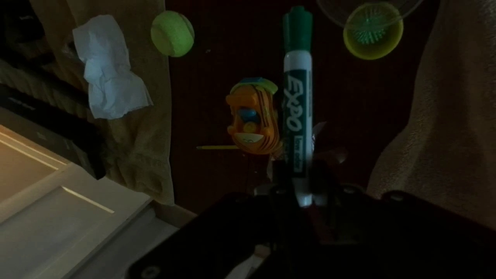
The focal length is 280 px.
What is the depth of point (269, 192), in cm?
12.8
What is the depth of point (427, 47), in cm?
32.0
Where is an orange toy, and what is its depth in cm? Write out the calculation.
Pixel: (254, 131)
Edge pixels: (249, 78), (256, 154)
Apparent size = √((256 - 249)² + (154 - 78)²) = 76 px
Physical size ≈ 11.2 cm
Depth = focal length × physical size / apparent size = 280 × 11.2 / 76 = 41.3 cm
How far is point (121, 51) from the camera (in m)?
0.498
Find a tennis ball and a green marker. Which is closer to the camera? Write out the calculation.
Tennis ball: at (173, 33), depth ≈ 39.5 cm
Green marker: at (297, 20), depth ≈ 16.5 cm
Compare the depths: 16.5 < 39.5
Closer to the camera: green marker
